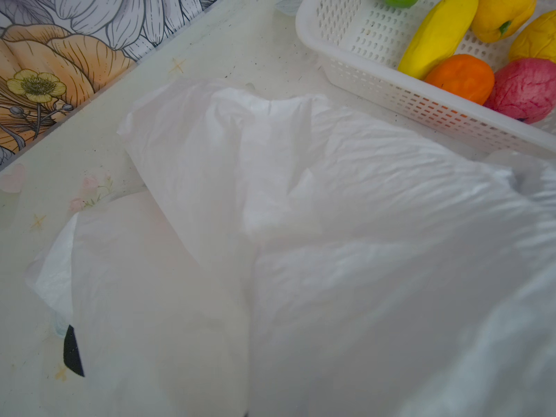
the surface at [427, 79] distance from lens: 0.28 m
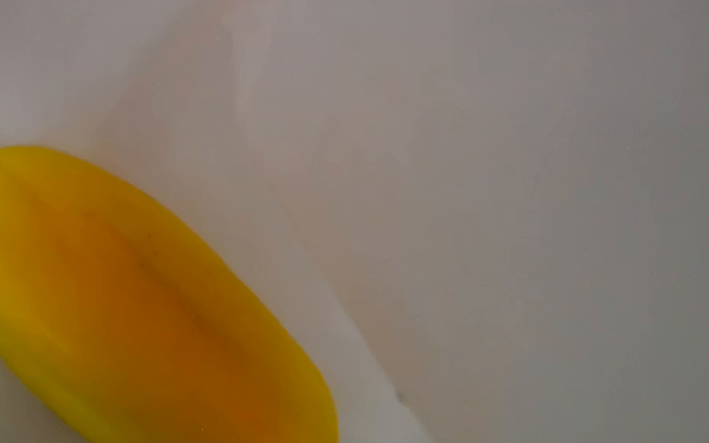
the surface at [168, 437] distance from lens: 0.13 m
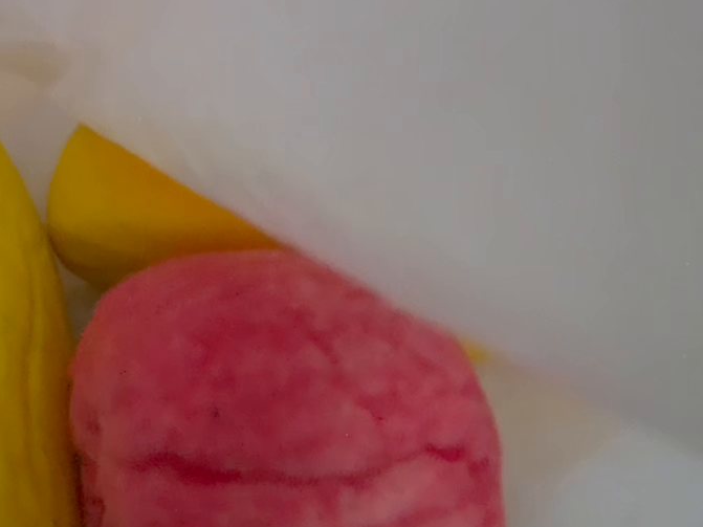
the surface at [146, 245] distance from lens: 0.13 m
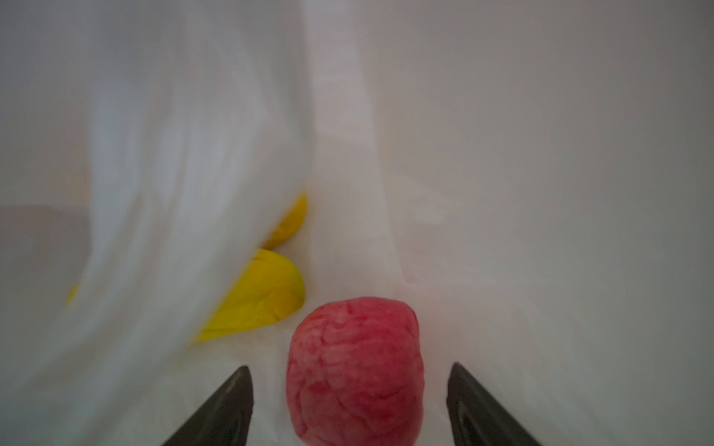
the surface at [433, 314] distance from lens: 0.16 m
